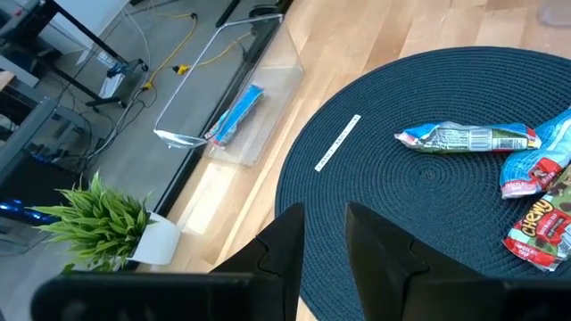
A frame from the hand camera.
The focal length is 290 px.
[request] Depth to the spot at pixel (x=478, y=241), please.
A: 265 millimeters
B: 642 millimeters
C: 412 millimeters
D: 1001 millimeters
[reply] A
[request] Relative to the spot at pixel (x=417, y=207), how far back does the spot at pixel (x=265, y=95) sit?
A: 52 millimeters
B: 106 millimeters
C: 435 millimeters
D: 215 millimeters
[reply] D
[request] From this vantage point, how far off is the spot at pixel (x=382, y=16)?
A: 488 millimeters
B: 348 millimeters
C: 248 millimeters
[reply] A
